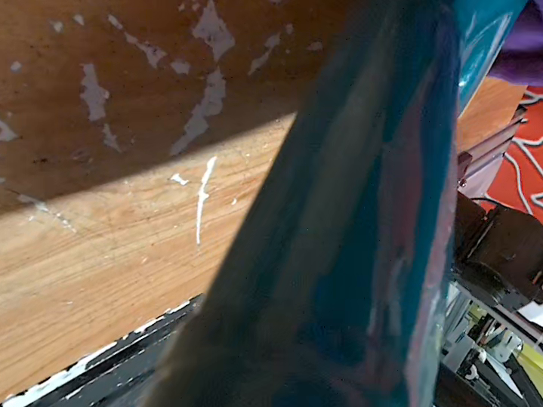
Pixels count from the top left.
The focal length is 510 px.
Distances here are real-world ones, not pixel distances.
spatial distance the spot at (25, 159) to the spot at (93, 368) ... 0.122 m
spatial distance the spot at (183, 305) to the spot at (141, 21) ... 0.157 m
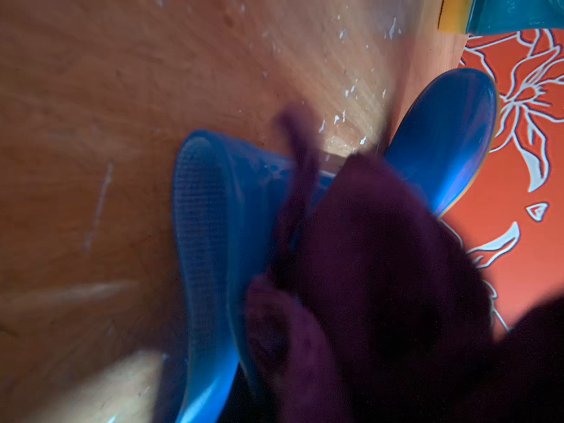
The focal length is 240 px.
spatial distance the spot at (94, 300) to the spot at (244, 38) ... 0.084 m
spatial distance the spot at (155, 259) to the spot at (228, 62) ... 0.062 m
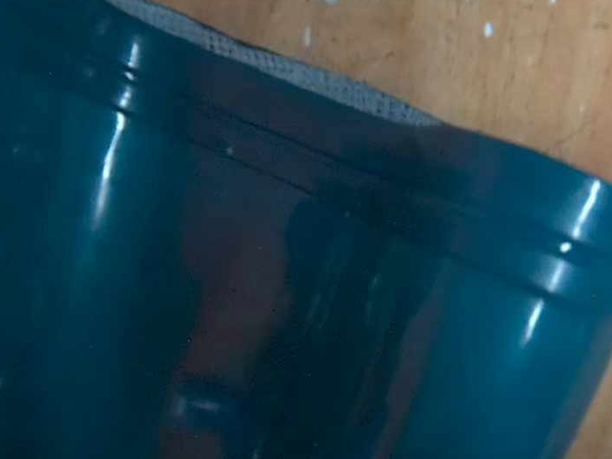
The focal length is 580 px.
spatial distance the spot at (275, 397) to the spot at (290, 263) ... 0.025 m
spatial distance the spot at (600, 244) to the spot at (442, 3) ... 0.058 m
